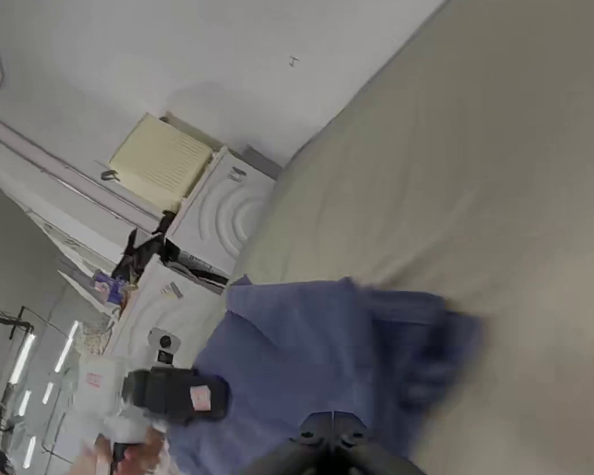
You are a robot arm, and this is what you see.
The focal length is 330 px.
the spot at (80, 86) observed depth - 1.736m
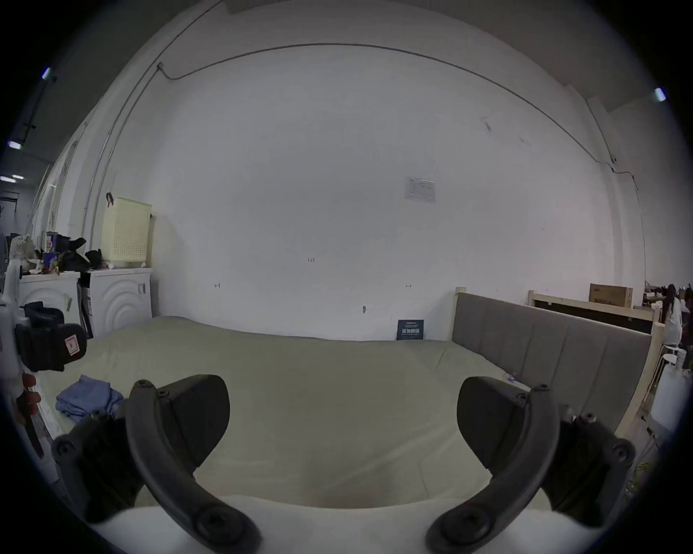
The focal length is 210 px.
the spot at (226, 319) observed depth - 1.207m
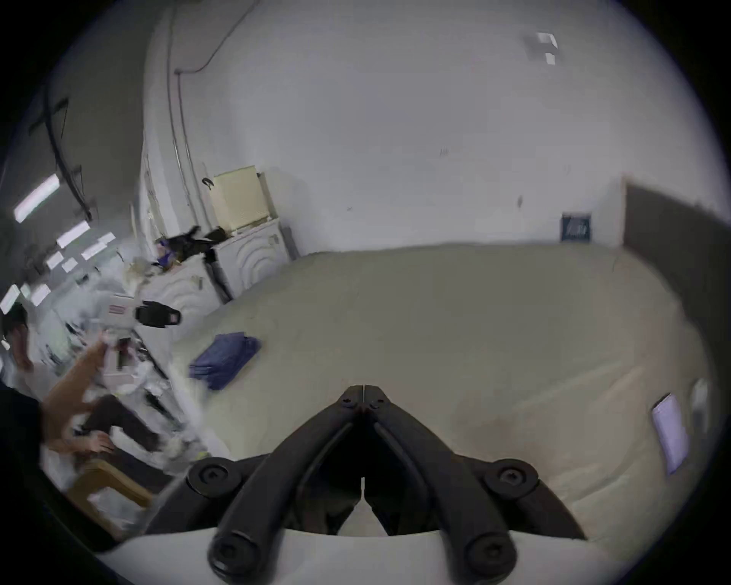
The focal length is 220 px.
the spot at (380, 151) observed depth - 1.025m
